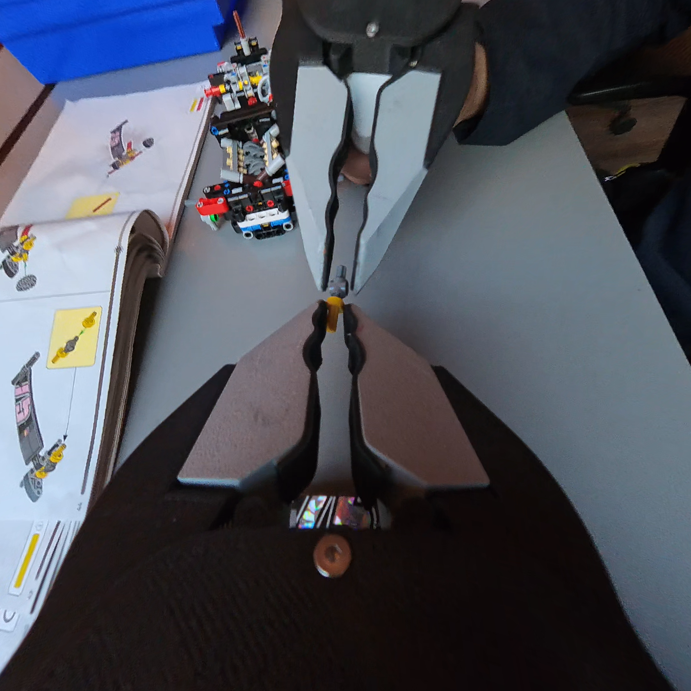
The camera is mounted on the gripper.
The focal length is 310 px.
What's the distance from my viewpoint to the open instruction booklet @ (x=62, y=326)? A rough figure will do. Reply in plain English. The open instruction booklet @ (x=62, y=326) sits about 20 centimeters away.
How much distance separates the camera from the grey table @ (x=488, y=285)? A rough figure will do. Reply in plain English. Somewhere near 20 centimeters.
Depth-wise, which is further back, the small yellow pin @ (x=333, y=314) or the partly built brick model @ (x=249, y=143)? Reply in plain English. The partly built brick model.
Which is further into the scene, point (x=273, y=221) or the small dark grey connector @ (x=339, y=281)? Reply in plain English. Probably point (x=273, y=221).
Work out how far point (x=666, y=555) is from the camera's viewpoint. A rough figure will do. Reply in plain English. The camera is 14 centimeters from point (x=666, y=555).
